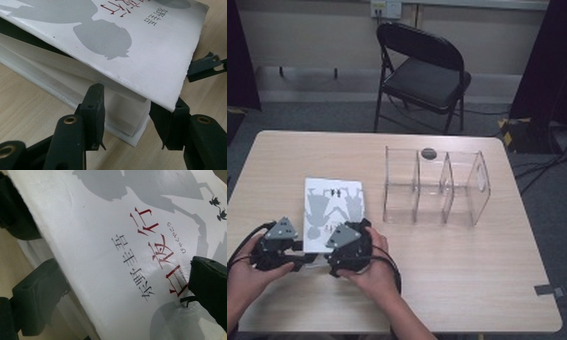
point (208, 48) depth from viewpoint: 17.4 cm.
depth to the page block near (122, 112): 12.0 cm.
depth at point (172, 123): 7.0 cm.
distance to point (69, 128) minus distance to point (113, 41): -2.1 cm.
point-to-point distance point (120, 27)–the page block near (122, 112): 6.3 cm.
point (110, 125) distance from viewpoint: 12.2 cm.
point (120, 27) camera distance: 9.3 cm.
